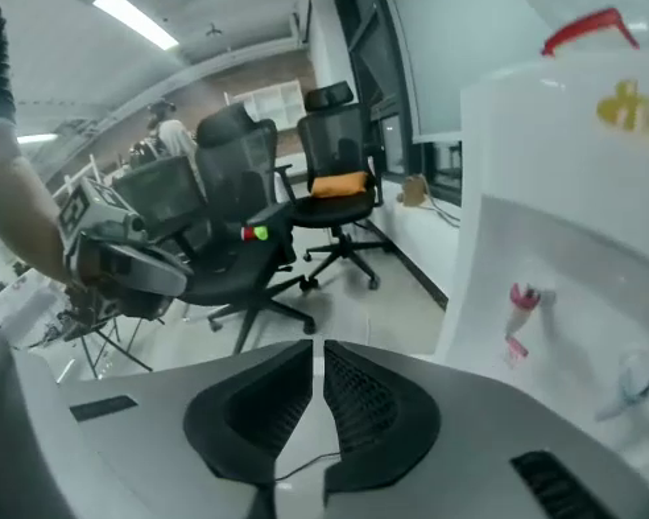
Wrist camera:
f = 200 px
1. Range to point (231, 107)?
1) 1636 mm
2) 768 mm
2
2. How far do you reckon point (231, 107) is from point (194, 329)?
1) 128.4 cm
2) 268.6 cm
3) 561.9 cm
1
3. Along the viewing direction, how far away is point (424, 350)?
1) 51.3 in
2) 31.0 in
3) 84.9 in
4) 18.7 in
2
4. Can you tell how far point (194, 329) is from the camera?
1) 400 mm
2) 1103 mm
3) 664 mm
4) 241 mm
2
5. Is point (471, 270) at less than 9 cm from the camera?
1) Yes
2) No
2
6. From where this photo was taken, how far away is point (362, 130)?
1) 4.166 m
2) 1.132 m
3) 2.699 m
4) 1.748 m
2
